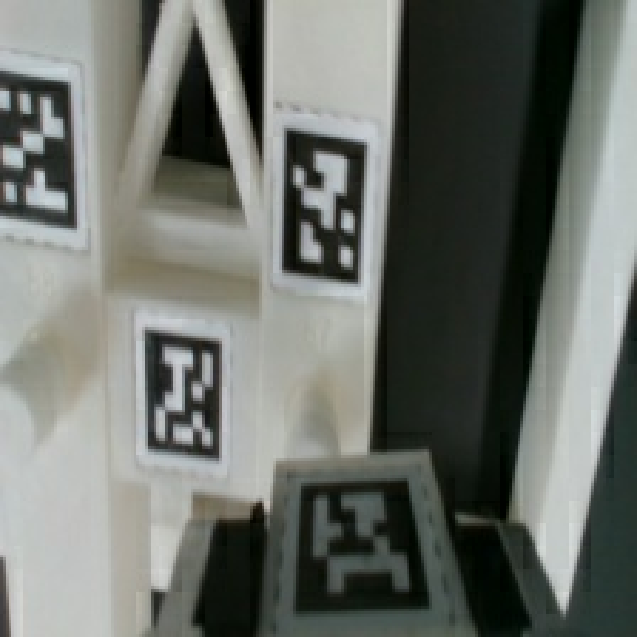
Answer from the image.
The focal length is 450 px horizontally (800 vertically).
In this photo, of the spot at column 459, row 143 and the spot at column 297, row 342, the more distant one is the spot at column 459, row 143.
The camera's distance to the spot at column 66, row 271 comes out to 111 mm.
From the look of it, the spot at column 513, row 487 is 237 mm from the camera.
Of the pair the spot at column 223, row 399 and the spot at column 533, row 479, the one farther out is the spot at column 533, row 479.
